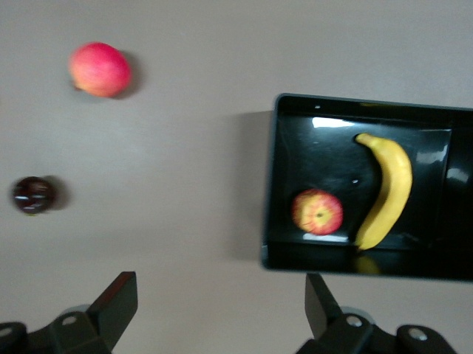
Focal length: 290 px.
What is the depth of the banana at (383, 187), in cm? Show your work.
Physical size ≈ 16.2 cm
Endpoints: (383, 238), (384, 138)
Size in the image = √((384 − 383)² + (238 − 138)²) = 100 px
Depth = focal length × physical size / size in the image = 290 × 16.2 / 100 = 47.0 cm
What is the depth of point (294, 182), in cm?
48.3
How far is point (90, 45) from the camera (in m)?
0.395
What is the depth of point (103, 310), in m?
0.115
